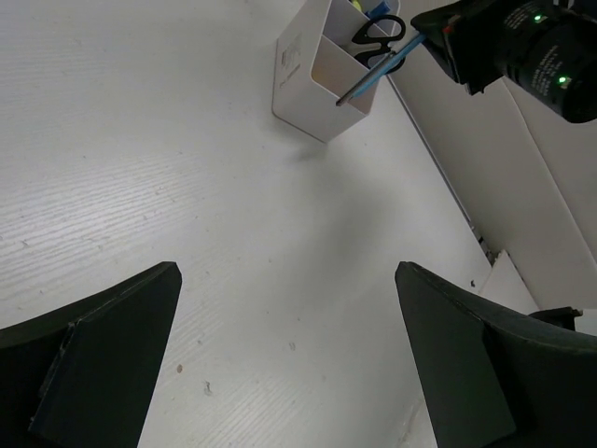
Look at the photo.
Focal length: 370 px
the white box at (312, 89) distance to camera: 15.5 inches
farther target (the spot at pixel (312, 107), the spot at pixel (518, 384)): The spot at pixel (312, 107)
the spot at pixel (99, 406) range from camera: 3.6 inches
straight-line distance the spot at pixel (99, 406) to the spot at pixel (318, 177): 15.0 inches
camera-to-spot at pixel (324, 414) distance: 13.3 inches
the spot at pixel (506, 221) depth estimate: 27.5 inches
